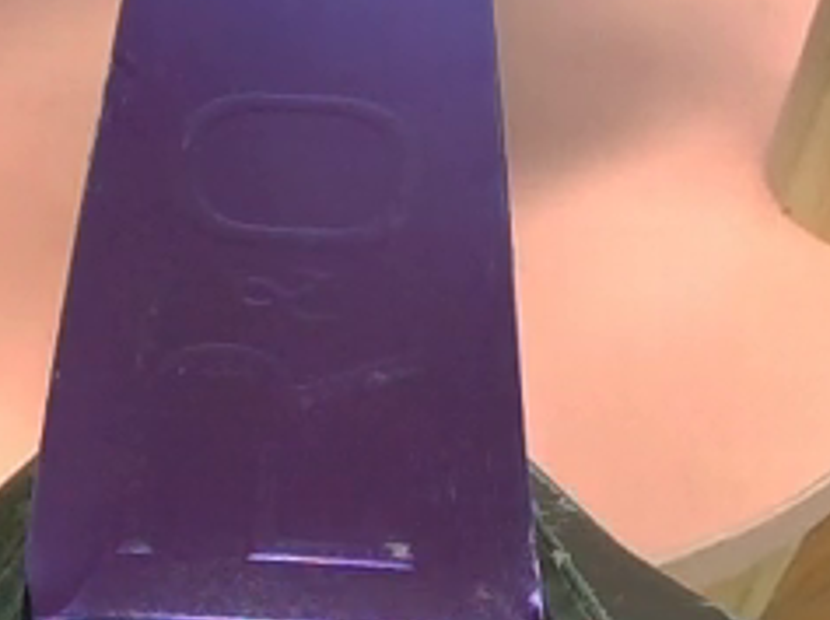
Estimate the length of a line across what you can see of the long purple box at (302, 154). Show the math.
Actual span ≈ 3.9 cm
Edge pixels: (96, 154), (502, 154)
Span in the image = 502 − 96 = 406 px
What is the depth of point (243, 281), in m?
0.12
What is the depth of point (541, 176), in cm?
20.3
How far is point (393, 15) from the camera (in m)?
0.15
